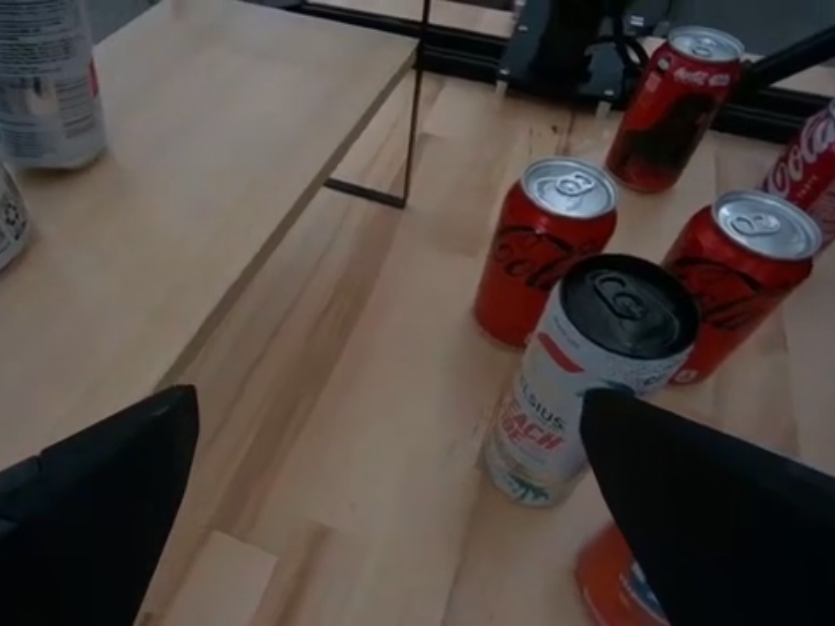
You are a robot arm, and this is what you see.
To get the tool pointing straight at the silver-and-red canned beverage near (834,171), which way do I go and by how much? Reply in plain English. Answer: You'd go 0.318 m right and 0.021 m up.
Camera distance of the silver-and-red canned beverage near (834,171)? Reply in plain English. Answer: Around 0.375 m.
